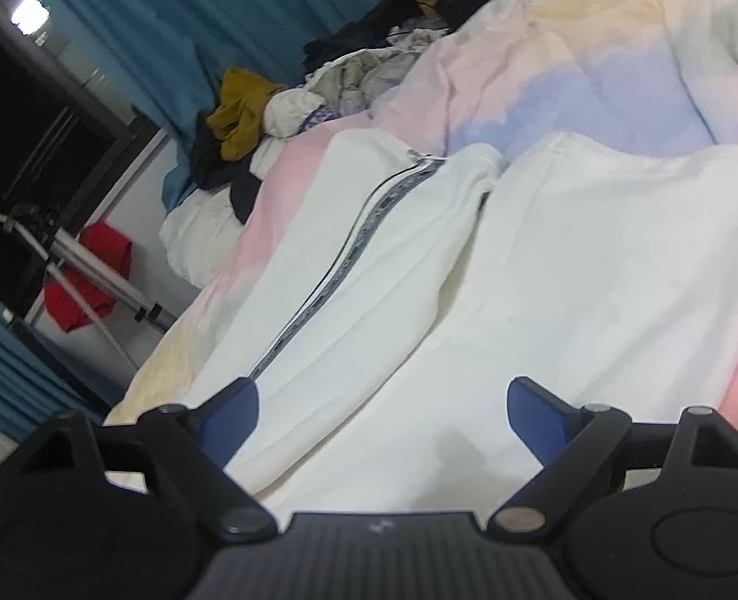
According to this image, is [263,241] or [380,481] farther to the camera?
[263,241]

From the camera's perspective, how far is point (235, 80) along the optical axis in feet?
4.376

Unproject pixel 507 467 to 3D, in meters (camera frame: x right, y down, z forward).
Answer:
(0.079, 0.097, 0.252)

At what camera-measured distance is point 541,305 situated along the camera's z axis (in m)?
0.303

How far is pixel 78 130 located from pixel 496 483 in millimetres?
1992

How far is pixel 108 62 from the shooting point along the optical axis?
1.254m

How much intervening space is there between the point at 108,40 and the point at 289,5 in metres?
0.693

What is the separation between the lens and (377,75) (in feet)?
3.818

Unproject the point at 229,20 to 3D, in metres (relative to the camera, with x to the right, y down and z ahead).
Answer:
(-0.518, -1.008, 1.451)

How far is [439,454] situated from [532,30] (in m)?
0.543

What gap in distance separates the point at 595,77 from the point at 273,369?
439mm

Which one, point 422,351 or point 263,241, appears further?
point 263,241

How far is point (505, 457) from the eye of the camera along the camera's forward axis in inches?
10.14

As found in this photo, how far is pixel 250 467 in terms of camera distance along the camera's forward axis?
340mm

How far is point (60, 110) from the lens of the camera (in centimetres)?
151.2

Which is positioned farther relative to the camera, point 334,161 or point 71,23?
point 71,23

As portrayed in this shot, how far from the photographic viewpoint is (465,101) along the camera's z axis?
534 millimetres
